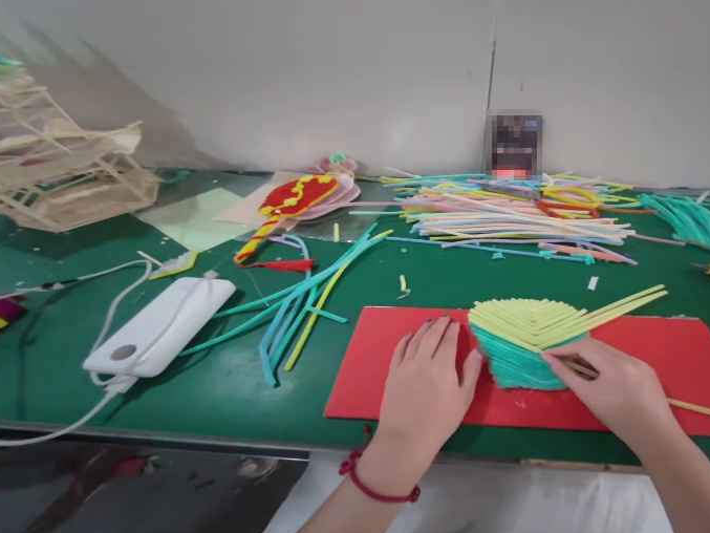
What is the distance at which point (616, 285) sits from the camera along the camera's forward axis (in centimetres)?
34.1

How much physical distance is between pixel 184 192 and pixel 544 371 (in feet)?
2.524

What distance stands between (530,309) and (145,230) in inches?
24.27

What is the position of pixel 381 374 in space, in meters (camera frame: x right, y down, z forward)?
(0.027, 0.138, 0.323)

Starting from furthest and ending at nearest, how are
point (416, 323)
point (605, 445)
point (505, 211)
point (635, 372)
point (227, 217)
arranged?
1. point (227, 217)
2. point (505, 211)
3. point (416, 323)
4. point (605, 445)
5. point (635, 372)

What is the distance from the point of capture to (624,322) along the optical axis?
0.298 m

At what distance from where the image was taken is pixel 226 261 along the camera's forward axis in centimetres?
54.3

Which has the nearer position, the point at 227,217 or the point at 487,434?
the point at 487,434

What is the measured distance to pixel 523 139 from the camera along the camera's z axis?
1.656 ft

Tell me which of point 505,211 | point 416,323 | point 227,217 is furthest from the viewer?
point 227,217

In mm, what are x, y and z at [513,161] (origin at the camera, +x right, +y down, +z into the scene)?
(423, -383, 795)

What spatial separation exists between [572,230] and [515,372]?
0.927ft

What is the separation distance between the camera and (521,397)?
274 mm

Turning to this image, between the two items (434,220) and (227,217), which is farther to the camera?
(227,217)

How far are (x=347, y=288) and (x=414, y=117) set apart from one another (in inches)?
15.39

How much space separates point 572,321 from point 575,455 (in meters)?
0.160

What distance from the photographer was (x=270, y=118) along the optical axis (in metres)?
0.648

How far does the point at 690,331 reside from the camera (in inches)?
10.71

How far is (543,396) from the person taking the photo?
0.880 ft

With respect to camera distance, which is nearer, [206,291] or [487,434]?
[487,434]

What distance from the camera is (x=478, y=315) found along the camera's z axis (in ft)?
1.135

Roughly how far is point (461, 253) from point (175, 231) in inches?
18.30

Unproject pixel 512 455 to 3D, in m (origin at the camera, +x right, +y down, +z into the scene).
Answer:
(0.132, 0.216, 0.257)
